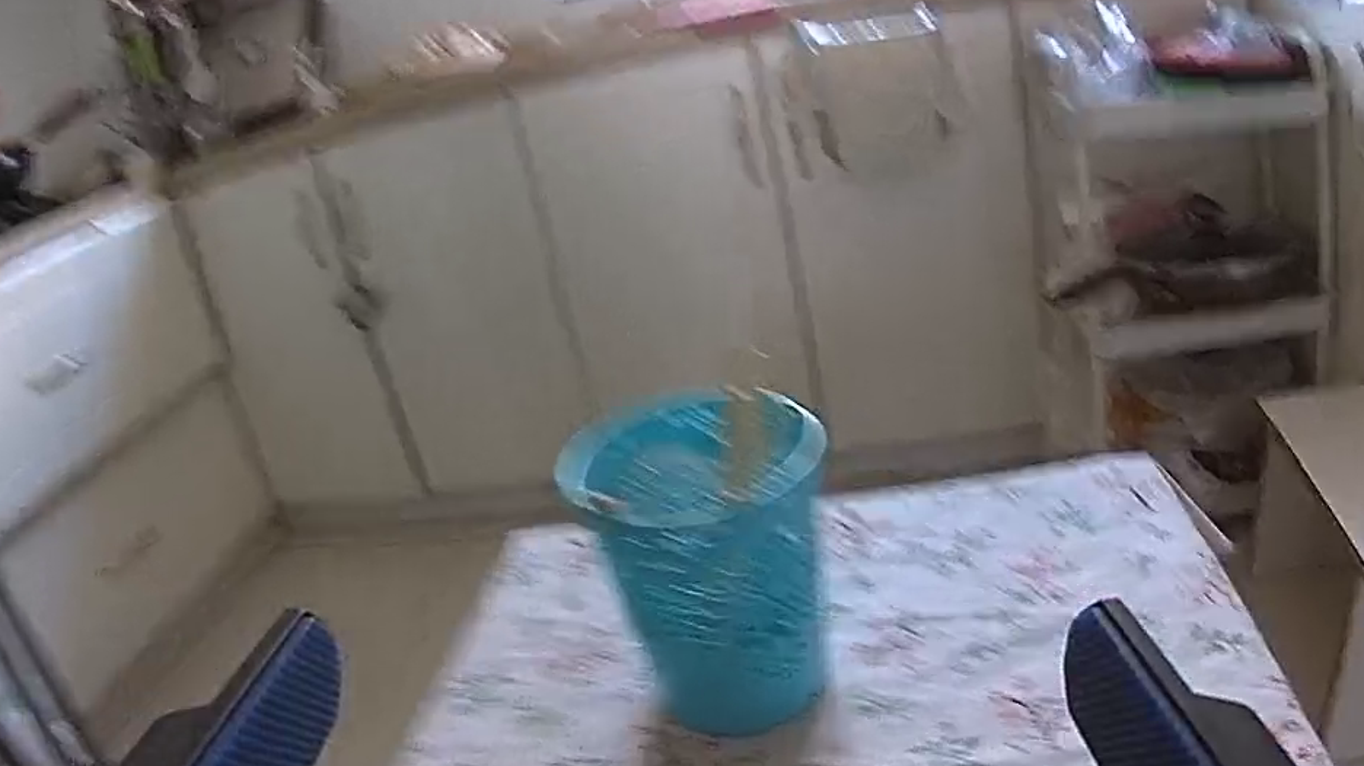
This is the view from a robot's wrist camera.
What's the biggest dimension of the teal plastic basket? around 18.8 cm
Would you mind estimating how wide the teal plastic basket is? around 10.3 cm
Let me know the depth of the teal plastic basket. around 41.0 cm
